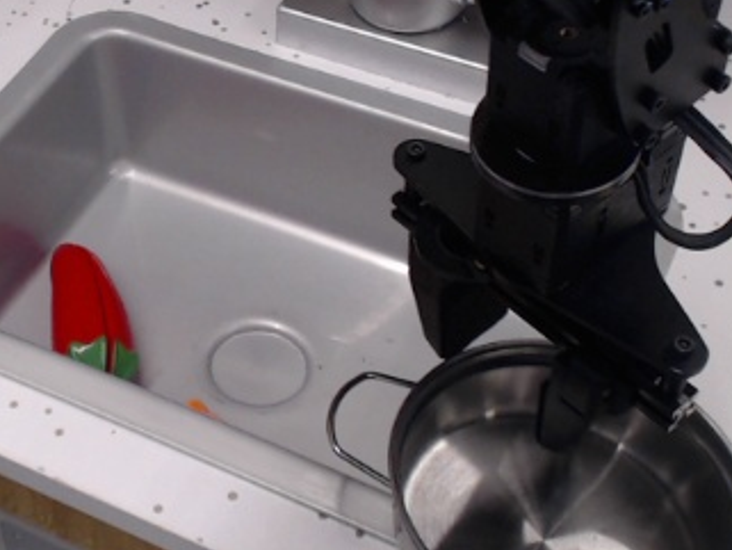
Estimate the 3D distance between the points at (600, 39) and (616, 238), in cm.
7.5
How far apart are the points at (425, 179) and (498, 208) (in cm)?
3.8
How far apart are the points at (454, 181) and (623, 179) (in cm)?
6.7
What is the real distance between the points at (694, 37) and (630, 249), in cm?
8.1
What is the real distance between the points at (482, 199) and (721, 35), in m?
0.075
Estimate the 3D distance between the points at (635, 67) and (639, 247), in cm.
8.9
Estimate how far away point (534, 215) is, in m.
0.342
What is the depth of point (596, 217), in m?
0.344
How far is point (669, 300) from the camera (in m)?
0.353
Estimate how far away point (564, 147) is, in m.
0.316
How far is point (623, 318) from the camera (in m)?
0.352
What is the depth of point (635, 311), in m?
0.352
